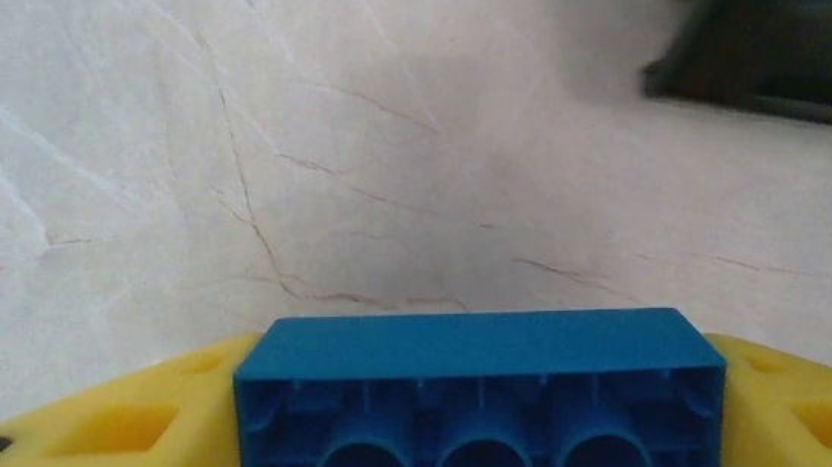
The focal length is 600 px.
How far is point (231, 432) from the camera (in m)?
0.07
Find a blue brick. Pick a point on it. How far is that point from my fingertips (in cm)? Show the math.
Where the fingertips would meet: pixel (482, 371), depth ≈ 9.3 cm
Blue brick: pixel (554, 408), depth ≈ 7.6 cm
Ahead = object depth − fingertip depth = 7.6 − 9.3 = -1.7 cm
Right of the fingertips ≈ 0.9 cm
Down from the fingertips ≈ -0.1 cm
Straight-line distance = √(ahead² + right² + down²) = √((-1.7)² + 0.9² + (-0.1)²) = 1.9 cm
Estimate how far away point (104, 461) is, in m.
0.06
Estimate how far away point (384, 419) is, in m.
0.07
